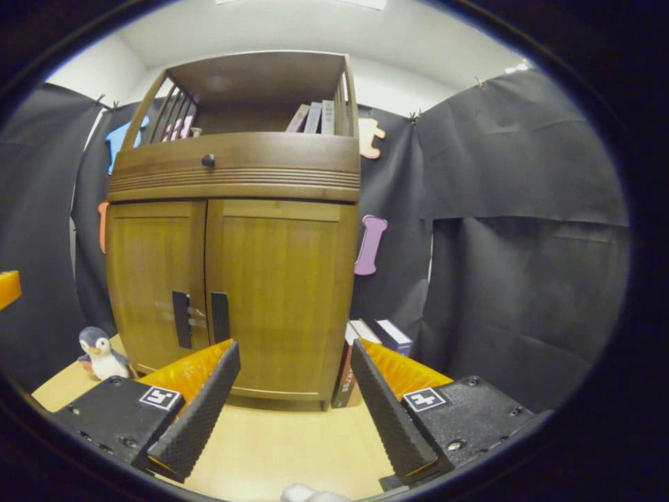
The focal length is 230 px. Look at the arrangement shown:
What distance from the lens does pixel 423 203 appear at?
114.6cm

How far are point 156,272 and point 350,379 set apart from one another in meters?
0.486

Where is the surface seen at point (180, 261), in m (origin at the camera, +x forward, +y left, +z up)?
(0.314, 0.260, -0.020)

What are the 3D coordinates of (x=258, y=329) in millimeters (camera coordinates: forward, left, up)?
(358, 132, -160)

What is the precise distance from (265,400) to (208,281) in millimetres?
429

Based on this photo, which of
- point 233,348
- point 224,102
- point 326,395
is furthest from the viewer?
point 224,102

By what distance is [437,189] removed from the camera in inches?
40.88

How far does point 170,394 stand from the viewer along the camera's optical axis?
5.4 cm

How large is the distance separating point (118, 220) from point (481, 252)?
1092 mm

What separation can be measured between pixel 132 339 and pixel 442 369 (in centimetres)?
112.2

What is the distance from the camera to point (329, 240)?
36.8 centimetres

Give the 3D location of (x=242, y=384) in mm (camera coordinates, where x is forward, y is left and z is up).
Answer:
(368, 182, -327)

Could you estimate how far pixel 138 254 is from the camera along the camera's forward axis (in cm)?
29.3

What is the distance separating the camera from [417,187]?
3.737 ft

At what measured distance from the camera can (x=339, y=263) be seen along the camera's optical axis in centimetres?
37.6

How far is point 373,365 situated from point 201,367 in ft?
0.324

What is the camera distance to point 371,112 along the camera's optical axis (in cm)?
115.7

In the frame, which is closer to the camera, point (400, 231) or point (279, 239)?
point (279, 239)

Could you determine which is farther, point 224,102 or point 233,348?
point 224,102

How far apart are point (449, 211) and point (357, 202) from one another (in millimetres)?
775

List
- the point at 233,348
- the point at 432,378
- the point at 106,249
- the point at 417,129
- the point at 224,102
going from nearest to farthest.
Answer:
the point at 432,378 → the point at 233,348 → the point at 106,249 → the point at 224,102 → the point at 417,129

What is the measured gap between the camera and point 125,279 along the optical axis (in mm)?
287

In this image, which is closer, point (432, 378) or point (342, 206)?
point (432, 378)
